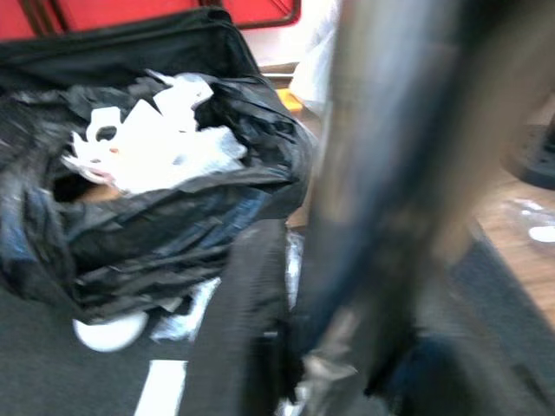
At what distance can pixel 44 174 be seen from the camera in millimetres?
450

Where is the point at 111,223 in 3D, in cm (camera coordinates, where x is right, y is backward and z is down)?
(-20.4, -43.6, 2.3)

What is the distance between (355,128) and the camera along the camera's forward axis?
0.200 ft

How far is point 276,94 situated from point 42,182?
0.34 metres

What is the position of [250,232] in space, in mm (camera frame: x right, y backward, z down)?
(-6, -86, 7)

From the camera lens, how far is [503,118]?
0.183 ft

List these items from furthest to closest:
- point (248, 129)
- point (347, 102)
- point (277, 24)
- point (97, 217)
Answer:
point (277, 24) → point (248, 129) → point (97, 217) → point (347, 102)

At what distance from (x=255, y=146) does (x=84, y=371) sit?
396 millimetres

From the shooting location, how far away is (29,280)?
16.58 inches

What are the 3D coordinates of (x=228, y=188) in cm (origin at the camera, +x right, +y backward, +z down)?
(-6.2, -45.6, -2.1)

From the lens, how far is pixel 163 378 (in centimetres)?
45.8

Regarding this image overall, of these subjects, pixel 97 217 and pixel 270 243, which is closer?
pixel 270 243

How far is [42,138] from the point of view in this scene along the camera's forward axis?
22.74 inches

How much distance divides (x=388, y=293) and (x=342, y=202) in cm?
2.1

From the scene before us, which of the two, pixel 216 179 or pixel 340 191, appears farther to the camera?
pixel 216 179

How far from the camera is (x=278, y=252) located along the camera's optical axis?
0.252ft

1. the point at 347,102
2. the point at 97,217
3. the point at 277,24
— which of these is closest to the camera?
the point at 347,102

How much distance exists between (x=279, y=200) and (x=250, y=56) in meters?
0.27

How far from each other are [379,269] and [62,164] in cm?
55.1

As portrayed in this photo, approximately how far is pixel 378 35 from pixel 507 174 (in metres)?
0.85

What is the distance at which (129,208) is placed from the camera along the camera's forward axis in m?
0.44

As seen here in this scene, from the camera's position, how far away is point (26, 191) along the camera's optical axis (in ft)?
1.38

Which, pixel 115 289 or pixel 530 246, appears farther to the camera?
pixel 530 246
